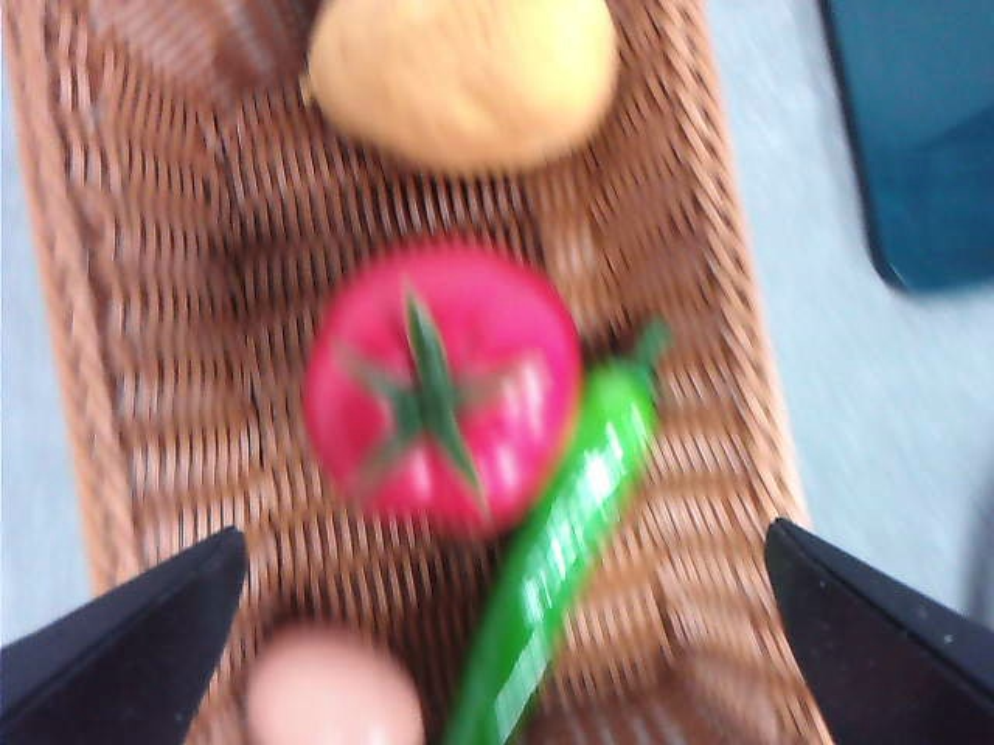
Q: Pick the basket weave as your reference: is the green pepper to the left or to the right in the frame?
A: Right
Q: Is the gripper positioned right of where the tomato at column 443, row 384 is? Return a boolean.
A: True
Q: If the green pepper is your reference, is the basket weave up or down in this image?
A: Up
